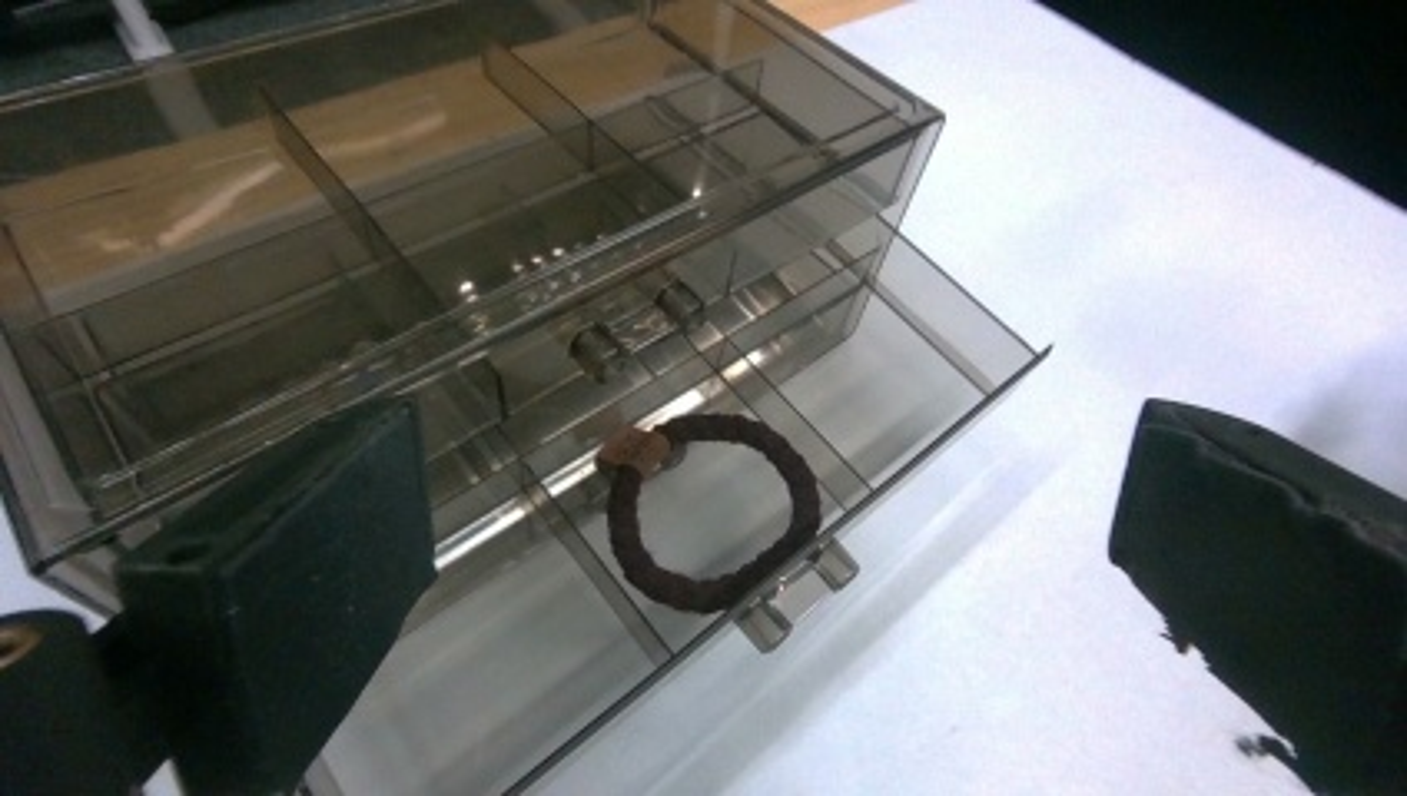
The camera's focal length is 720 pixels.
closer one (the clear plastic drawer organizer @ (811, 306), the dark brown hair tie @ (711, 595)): the dark brown hair tie
